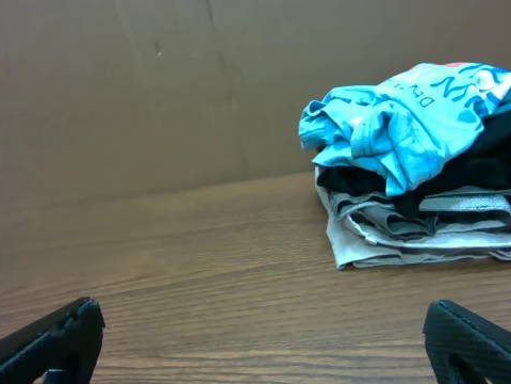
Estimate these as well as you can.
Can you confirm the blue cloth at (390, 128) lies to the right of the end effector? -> yes
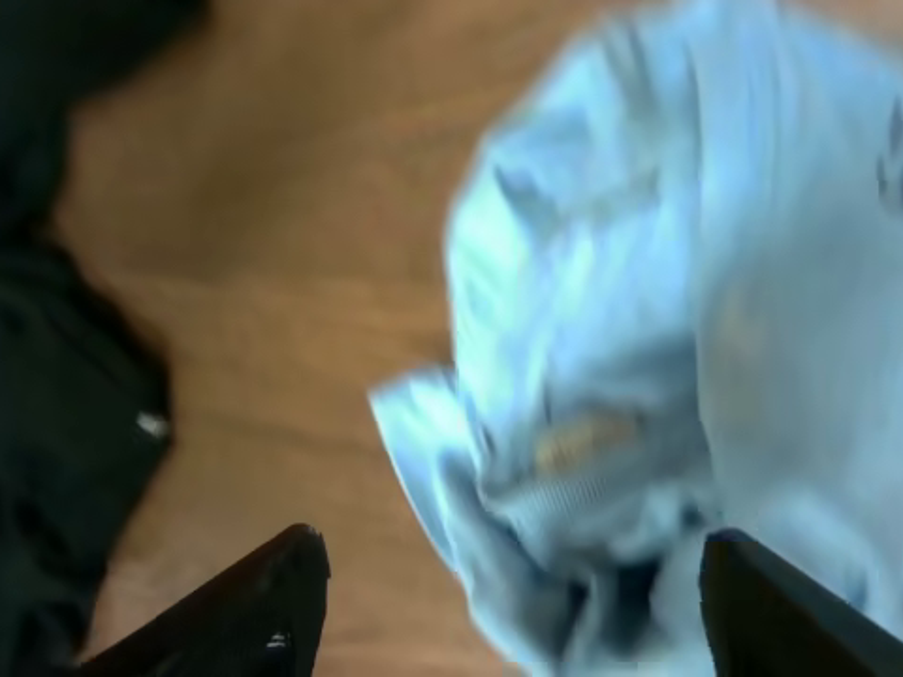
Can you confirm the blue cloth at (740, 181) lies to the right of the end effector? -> yes
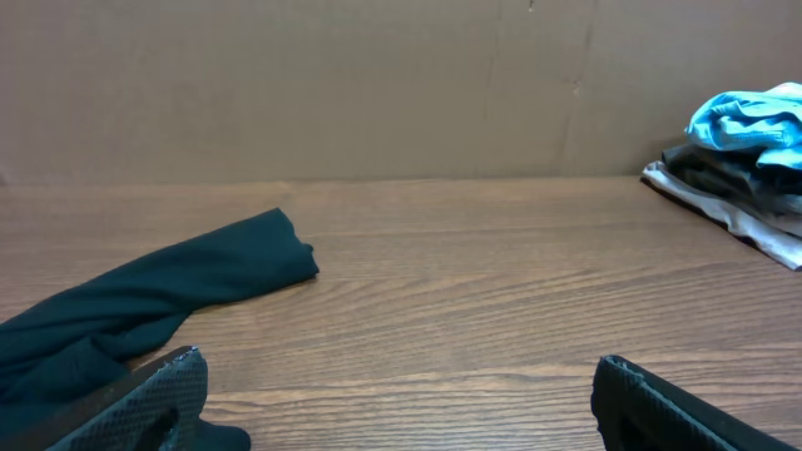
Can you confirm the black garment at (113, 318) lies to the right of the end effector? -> no
